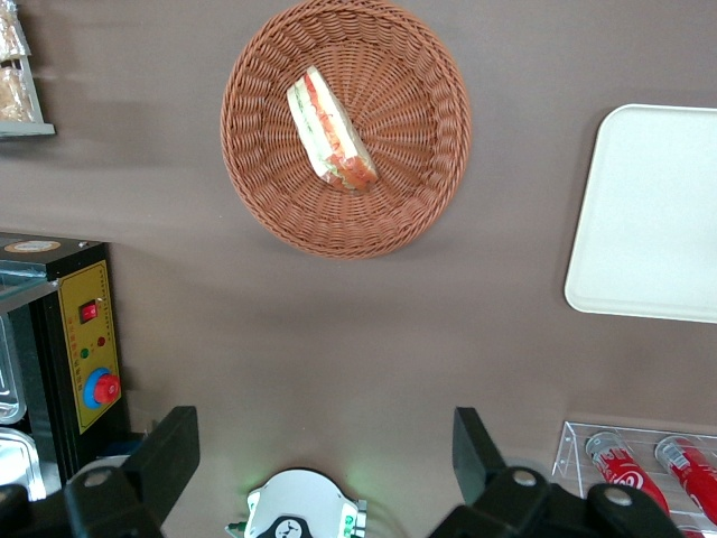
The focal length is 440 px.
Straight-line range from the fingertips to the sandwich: 14.6 inches.
